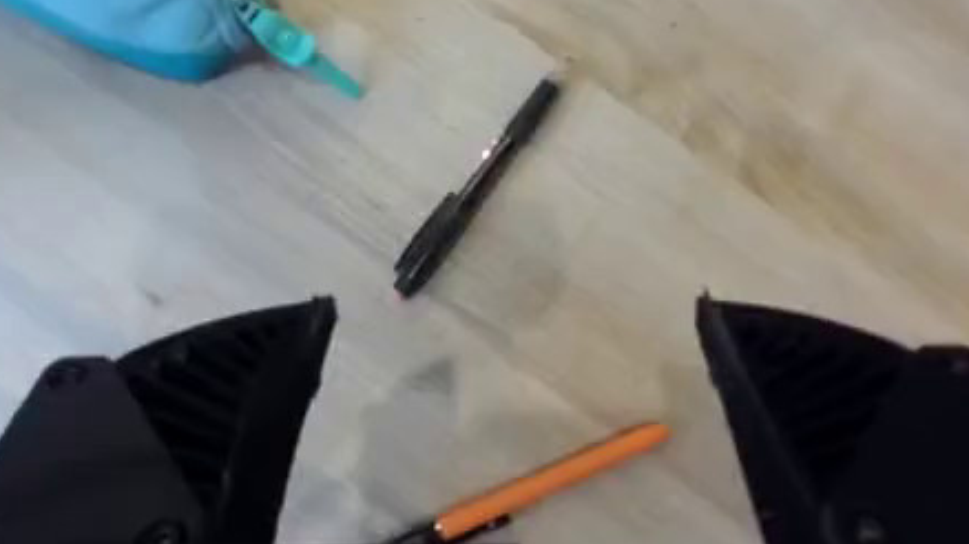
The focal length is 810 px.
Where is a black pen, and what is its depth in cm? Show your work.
Location: (481, 189)
Endpoints: (397, 290), (554, 75)
Size in the image = √((554 - 397)² + (290 - 75)²) = 266 px
Physical size ≈ 13.0 cm
Depth = focal length · physical size / size in the image = 810 · 13.0 / 266 = 39.6 cm
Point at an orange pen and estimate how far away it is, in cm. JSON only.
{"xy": [545, 485], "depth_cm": 37.0}
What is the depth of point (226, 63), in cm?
39.6
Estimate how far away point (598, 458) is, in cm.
37.3
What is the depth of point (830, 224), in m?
0.404
